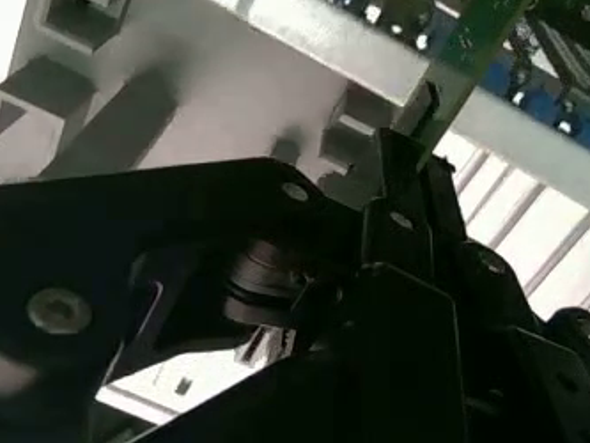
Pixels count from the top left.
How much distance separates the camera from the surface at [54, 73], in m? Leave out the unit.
0.388

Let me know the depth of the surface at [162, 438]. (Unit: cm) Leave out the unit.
7.1

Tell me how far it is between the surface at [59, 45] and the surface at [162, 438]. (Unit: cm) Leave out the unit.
35.2

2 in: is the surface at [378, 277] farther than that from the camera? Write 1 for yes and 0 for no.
1

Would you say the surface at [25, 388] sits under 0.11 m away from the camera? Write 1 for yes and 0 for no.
1

